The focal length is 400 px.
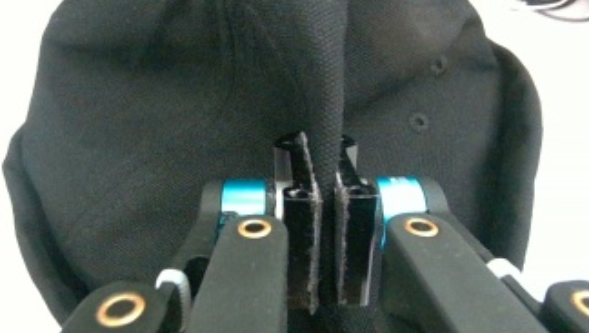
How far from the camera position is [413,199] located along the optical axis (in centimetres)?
8.5

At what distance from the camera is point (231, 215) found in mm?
83

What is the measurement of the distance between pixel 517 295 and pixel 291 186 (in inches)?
1.80

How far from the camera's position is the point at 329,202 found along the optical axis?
3.59 inches

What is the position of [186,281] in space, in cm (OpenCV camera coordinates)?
(-1.8, 1.9, 6.6)

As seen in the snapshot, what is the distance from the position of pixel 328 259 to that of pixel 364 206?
0.017 meters

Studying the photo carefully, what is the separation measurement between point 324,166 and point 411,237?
3.0 centimetres

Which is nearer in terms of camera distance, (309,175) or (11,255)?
(309,175)

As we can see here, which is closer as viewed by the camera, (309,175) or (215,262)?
(215,262)

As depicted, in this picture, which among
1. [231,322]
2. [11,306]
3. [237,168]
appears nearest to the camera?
[231,322]

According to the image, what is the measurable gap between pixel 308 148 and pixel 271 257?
1.48 inches

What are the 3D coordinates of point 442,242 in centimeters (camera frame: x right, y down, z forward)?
(2.5, 1.3, 7.0)

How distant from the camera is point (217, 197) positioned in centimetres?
8.6

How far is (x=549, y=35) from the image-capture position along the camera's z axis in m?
0.225

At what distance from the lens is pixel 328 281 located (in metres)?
0.093

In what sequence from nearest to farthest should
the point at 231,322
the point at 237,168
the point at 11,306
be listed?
the point at 231,322 < the point at 237,168 < the point at 11,306

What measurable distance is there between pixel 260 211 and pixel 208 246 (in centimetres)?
1.4

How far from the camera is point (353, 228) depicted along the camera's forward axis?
0.280 feet

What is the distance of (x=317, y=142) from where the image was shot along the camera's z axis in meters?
0.096

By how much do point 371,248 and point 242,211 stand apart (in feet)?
0.095

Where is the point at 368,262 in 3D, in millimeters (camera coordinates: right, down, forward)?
(16, 21, 88)

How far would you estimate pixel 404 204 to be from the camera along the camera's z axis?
84 mm
